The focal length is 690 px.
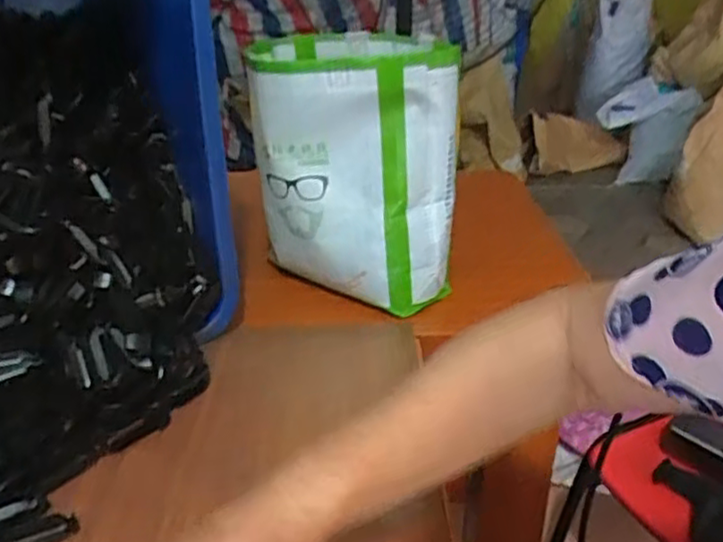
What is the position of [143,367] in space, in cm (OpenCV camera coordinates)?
(-18.0, 8.0, 56.9)

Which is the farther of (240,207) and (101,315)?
(240,207)

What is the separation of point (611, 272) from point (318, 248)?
2.33 metres

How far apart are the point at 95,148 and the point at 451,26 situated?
7.453 feet

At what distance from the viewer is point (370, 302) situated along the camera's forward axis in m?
0.71

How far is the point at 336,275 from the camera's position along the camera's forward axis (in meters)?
0.72

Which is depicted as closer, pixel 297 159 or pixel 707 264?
pixel 707 264

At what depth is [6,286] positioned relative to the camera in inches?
22.22

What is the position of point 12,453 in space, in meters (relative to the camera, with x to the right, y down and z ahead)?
(-0.243, 0.127, 0.479)

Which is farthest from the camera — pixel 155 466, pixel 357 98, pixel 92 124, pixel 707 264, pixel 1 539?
pixel 92 124

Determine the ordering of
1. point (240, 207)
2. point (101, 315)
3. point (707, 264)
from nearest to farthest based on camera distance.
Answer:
point (707, 264)
point (101, 315)
point (240, 207)

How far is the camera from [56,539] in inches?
16.99

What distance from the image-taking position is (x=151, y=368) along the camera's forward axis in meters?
0.57

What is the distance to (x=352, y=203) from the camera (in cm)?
70.0

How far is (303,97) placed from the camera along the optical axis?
653mm

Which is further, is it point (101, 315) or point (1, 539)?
point (101, 315)

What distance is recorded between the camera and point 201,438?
0.54 meters

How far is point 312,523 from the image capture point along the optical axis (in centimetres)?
30.6

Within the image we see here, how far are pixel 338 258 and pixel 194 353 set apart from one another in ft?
0.59

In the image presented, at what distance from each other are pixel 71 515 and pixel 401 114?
1.455 feet

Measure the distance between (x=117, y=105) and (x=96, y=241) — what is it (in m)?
0.15

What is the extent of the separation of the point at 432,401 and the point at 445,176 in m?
0.37

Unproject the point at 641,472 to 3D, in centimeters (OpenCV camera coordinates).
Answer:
(39.9, 28.8, 98.1)
